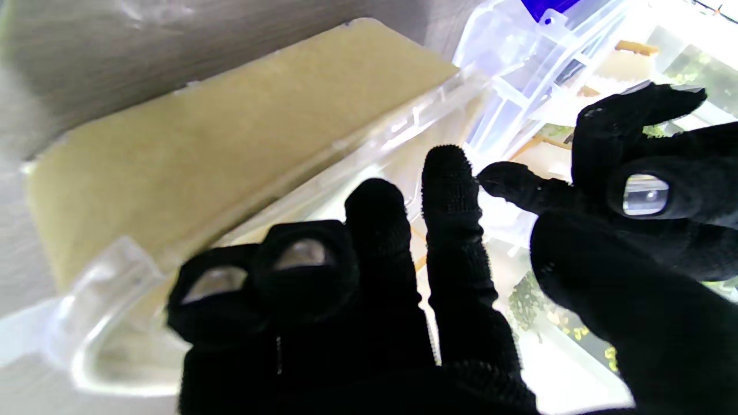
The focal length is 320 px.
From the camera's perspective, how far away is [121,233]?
0.229 feet

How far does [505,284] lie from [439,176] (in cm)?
40.8

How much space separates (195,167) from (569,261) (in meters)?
0.094

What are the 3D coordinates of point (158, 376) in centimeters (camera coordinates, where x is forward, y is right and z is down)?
(9.1, -6.4, 5.0)

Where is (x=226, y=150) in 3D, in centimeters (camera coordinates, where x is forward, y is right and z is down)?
(8.7, -4.1, -1.5)

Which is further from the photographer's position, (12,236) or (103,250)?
(12,236)

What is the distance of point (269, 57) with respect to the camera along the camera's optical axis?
11.3cm

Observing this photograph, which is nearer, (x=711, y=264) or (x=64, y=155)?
(x=64, y=155)

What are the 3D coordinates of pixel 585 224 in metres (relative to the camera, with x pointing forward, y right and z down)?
(0.075, 0.050, 0.005)

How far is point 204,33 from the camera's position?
0.092 m

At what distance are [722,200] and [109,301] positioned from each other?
181mm

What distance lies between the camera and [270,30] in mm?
107

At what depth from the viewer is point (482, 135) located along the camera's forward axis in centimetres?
22.8

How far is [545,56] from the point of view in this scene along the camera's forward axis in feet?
0.585

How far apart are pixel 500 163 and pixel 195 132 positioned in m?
0.141

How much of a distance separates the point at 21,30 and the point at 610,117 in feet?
0.674

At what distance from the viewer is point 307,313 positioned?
60 millimetres

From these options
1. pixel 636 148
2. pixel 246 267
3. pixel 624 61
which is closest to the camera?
pixel 246 267

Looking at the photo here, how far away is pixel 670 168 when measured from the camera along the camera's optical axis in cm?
11.1

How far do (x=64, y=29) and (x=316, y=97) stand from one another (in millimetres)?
61

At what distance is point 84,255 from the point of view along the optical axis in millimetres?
69

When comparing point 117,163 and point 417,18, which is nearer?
point 117,163

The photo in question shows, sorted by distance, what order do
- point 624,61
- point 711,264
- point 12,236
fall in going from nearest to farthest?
point 12,236 < point 711,264 < point 624,61
